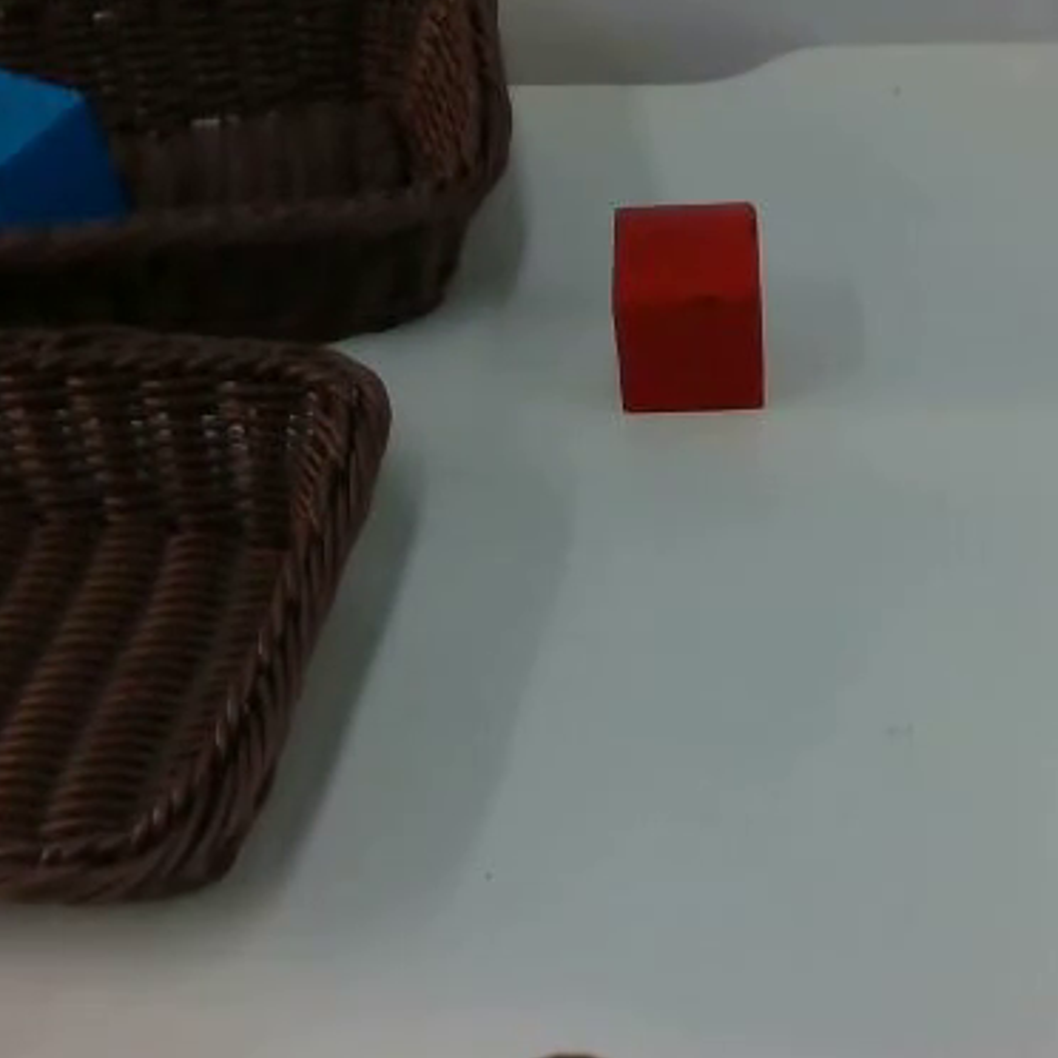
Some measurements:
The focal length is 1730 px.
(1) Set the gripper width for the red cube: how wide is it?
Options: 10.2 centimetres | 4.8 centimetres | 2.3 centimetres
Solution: 4.8 centimetres
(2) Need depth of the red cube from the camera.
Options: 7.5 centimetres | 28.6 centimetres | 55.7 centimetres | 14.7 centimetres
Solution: 55.7 centimetres
